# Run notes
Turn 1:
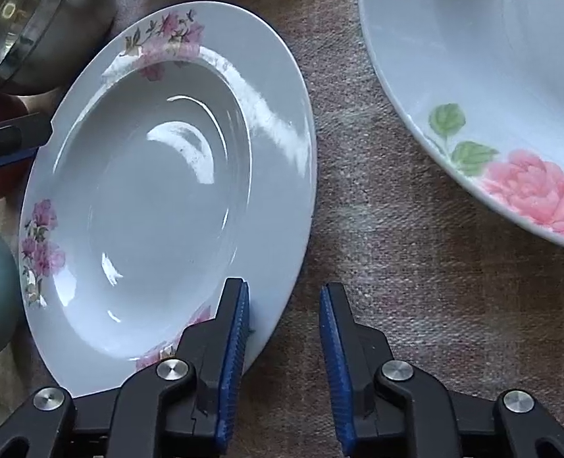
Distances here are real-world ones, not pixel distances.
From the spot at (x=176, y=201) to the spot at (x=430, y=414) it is 14.8 cm.
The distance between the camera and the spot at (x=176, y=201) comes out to 18.4 cm.
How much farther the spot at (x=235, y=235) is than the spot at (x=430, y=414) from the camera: 9.3 cm.
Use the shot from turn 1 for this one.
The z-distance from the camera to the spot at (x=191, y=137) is 18.5 cm.
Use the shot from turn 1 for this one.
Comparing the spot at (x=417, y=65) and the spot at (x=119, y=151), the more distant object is the spot at (x=119, y=151).
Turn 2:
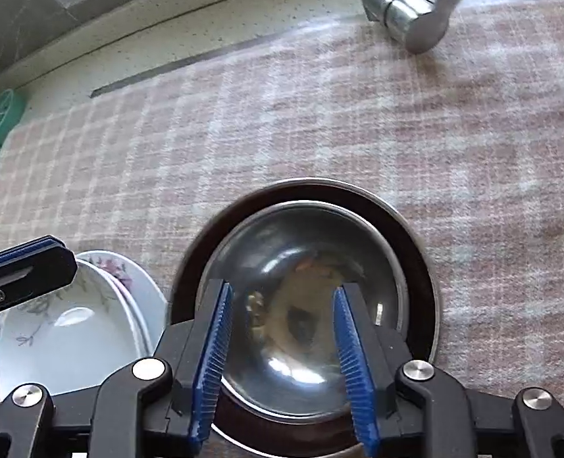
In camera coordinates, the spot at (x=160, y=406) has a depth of 7.4 cm.
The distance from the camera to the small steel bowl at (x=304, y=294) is 21.3 cm.
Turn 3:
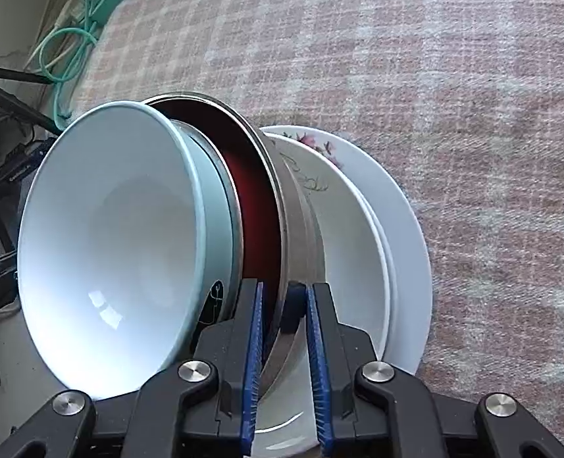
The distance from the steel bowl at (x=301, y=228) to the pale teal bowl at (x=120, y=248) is 8.3 cm.
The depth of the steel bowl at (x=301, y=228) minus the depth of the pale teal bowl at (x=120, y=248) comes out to -2.8 cm.
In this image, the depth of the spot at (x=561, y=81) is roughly 18.2 cm.
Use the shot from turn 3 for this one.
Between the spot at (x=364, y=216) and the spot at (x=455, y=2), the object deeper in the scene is the spot at (x=455, y=2).
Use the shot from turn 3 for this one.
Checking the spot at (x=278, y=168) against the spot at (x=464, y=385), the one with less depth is the spot at (x=278, y=168).
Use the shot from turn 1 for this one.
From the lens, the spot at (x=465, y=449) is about 6.7 cm away.
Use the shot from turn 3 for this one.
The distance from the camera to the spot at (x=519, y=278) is 18.6 cm.
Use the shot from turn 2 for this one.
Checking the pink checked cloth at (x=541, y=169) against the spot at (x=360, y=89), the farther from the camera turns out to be the spot at (x=360, y=89).
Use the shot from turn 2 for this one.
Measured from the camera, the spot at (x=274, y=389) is 19.8 cm away.
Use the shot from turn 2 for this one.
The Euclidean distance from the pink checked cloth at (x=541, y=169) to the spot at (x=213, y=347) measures 24.3 cm.
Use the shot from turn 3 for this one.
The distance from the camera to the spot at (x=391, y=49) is 24.1 cm.
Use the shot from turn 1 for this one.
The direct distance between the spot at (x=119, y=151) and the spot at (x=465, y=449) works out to 21.3 cm.
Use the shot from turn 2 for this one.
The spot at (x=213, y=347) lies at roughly 9.5 cm from the camera.
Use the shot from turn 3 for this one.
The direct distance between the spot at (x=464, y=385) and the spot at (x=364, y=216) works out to 10.9 cm.
